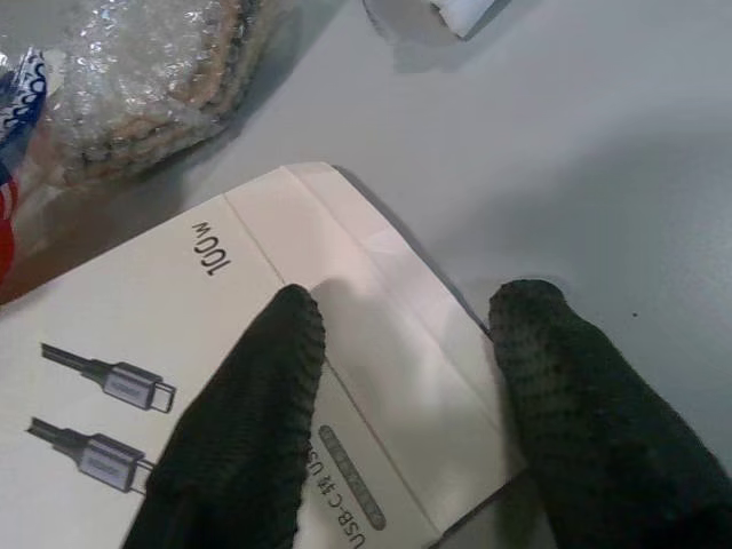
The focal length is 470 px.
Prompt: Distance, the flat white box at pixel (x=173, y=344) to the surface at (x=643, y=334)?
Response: about 0.109 m

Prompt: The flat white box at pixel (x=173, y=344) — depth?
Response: about 0.118 m

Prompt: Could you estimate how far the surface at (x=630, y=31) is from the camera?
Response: about 0.125 m

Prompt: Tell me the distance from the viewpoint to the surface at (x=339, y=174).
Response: about 0.144 m

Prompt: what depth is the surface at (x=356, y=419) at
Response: about 0.102 m

